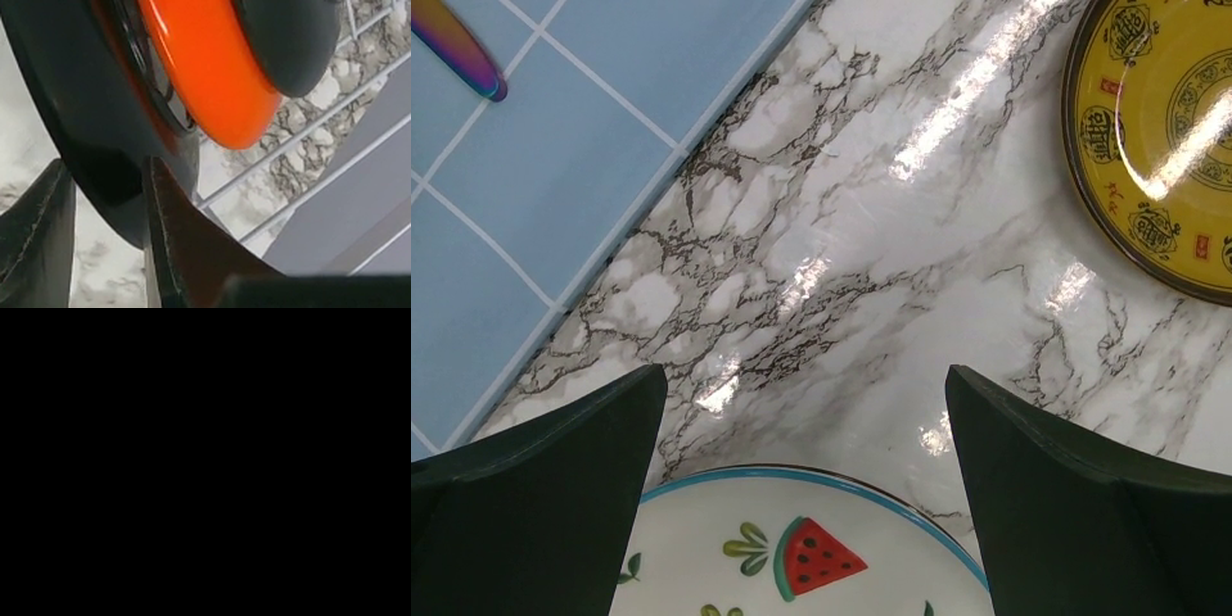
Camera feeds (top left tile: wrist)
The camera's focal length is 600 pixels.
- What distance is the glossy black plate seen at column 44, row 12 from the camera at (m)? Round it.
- 0.13 m
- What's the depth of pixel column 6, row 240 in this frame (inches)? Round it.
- 4 in
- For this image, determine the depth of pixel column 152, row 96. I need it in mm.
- 165 mm
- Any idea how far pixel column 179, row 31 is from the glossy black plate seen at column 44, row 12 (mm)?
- 36 mm
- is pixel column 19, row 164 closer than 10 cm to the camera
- Nope
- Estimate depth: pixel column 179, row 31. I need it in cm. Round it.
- 15 cm
